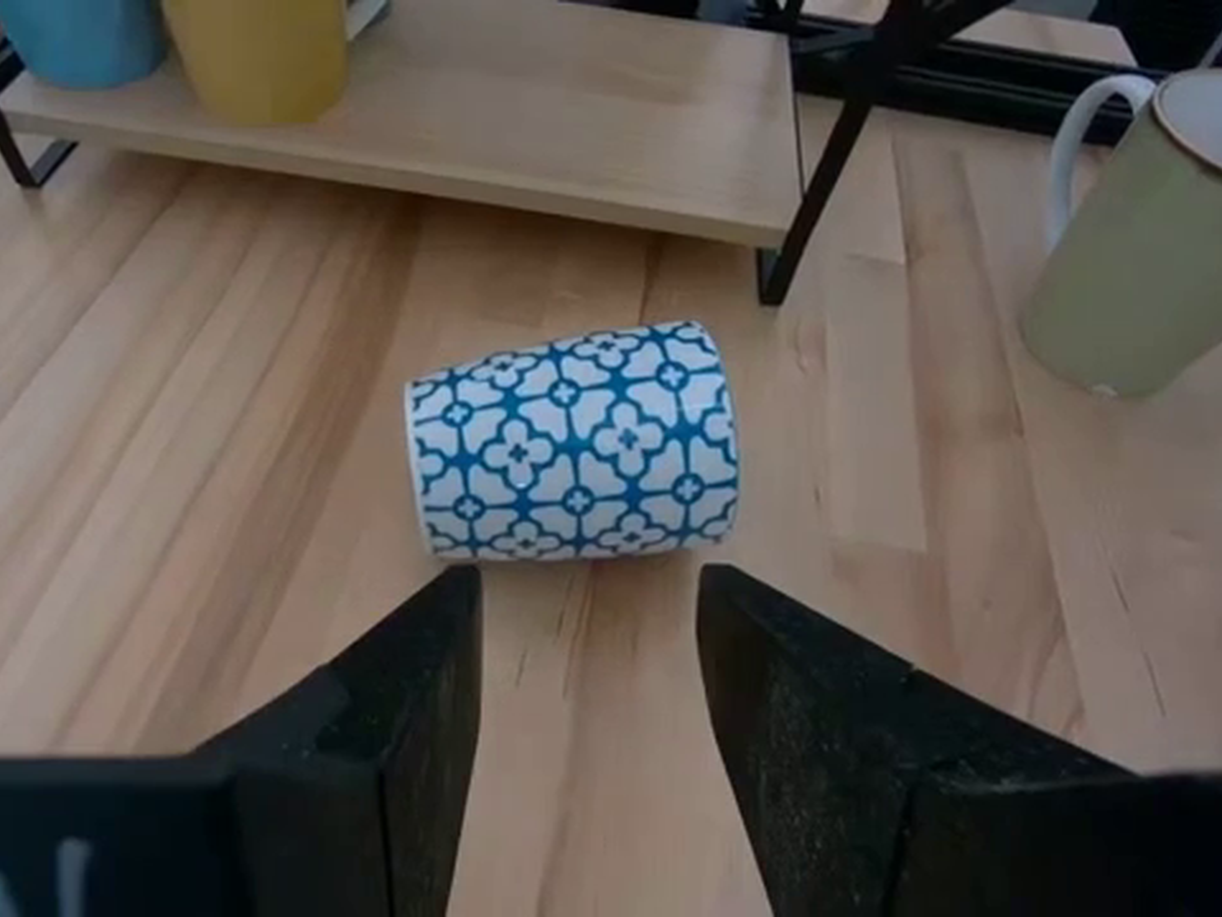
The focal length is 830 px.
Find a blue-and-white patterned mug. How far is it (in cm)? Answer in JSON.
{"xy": [568, 431], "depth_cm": 26.6}
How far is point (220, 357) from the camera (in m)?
0.374
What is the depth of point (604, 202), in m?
0.390
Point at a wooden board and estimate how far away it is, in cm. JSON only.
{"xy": [586, 113], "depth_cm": 43.6}
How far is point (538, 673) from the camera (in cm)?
29.5
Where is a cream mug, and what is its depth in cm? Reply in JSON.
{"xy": [1197, 233], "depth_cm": 32.9}
